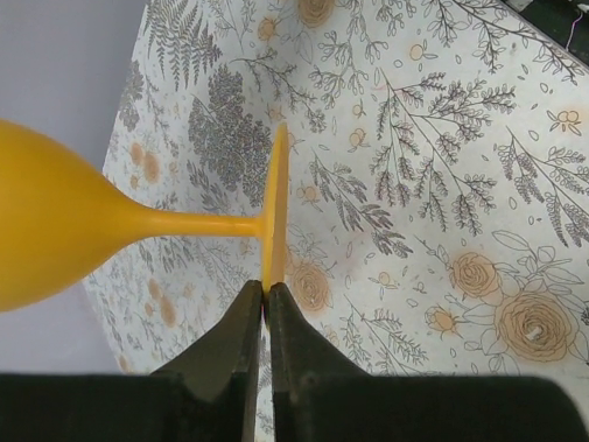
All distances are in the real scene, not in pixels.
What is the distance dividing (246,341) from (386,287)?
0.782 ft

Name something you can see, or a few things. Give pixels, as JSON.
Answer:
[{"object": "wine glass", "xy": [6, 227]}]

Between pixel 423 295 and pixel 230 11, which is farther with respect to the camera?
pixel 230 11

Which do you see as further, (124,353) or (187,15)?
(124,353)

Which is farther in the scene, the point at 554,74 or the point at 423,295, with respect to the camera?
the point at 423,295

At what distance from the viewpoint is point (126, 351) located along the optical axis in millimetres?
690

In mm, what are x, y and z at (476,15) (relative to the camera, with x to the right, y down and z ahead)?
(99, -112, 253)

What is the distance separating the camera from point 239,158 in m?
0.420

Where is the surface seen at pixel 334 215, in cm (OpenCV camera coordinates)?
(3.0, -0.4, 34.6)

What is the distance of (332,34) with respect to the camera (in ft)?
1.068

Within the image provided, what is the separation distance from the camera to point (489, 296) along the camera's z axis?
26.7 centimetres

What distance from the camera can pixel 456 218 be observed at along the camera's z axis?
27.6cm

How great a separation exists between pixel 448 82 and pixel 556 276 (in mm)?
124

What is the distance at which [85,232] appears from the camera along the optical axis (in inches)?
6.12

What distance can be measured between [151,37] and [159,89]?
59 mm

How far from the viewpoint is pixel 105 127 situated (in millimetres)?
669

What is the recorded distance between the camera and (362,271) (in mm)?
334

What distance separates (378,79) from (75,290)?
0.716m
